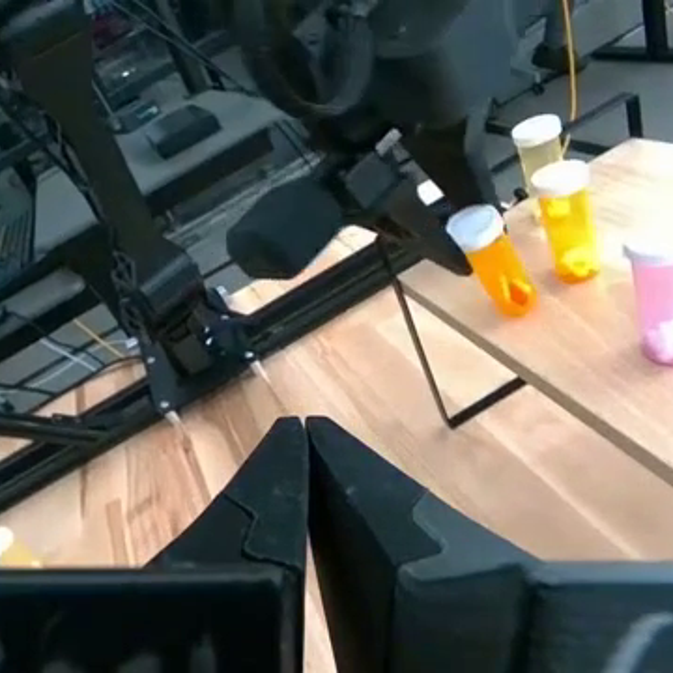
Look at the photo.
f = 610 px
> Cutting the photo along a vertical line between the orange medicine bottle at 475,230 and the pink white-capped bottle at 666,277, which half, right or left, would the pink white-capped bottle at 666,277 end up in?
Right.
> Reading the photo right to left like a line of Arabic text, do you come to the yellow bottle at 563,178 before or after the photo's centre?
Before.
> Listing the orange medicine bottle at 475,230 and the pink white-capped bottle at 666,277 by position from left to right, someone accidentally reversed the order. Which ended up first, the orange medicine bottle at 475,230 or the pink white-capped bottle at 666,277?
The pink white-capped bottle.
